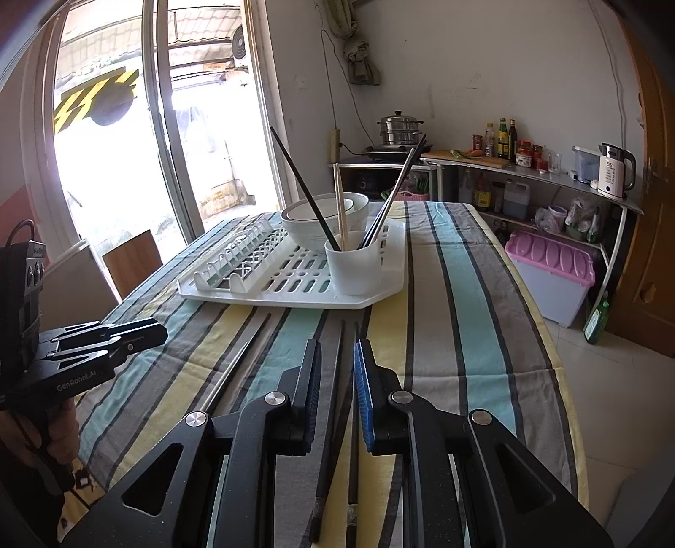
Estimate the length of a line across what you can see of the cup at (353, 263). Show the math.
Physical span ≈ 6.3 cm
Edge pixels: (329, 268), (380, 259)
Span in pixels = √((380 - 329)² + (268 - 259)²) = 52 px
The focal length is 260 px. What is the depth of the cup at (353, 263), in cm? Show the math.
Distance from the camera = focal length · physical span / span in pixels = 260 · 6.3 / 52 = 31.5 cm
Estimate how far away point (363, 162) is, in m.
1.450
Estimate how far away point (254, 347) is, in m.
0.285
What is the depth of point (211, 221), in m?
2.751
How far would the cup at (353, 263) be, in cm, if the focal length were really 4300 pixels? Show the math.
Distance from the camera = focal length · physical span / span in pixels = 4300 · 6.3 / 52 = 521.0 cm
